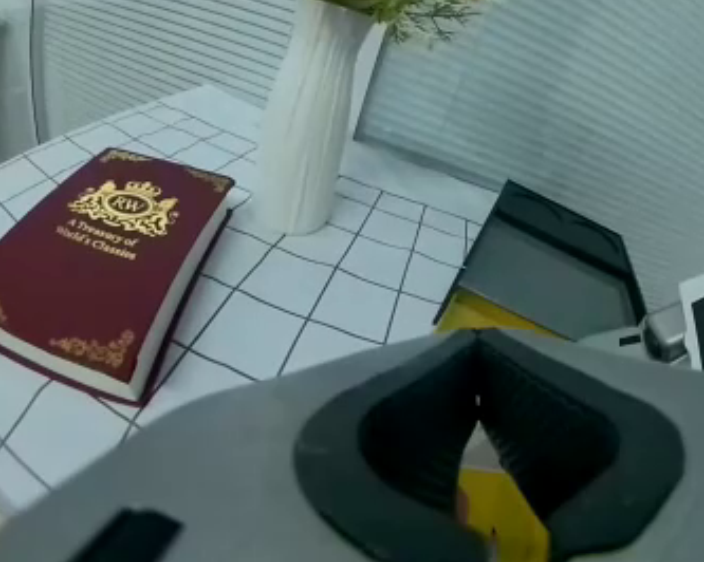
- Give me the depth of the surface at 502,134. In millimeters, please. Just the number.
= 512
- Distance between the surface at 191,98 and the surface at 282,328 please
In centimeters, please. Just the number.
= 51.6
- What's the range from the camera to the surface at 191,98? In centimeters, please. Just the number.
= 55.1
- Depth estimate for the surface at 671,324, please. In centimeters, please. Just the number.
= 11.4
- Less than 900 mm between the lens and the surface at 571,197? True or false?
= True.
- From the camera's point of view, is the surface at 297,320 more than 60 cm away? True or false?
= False.
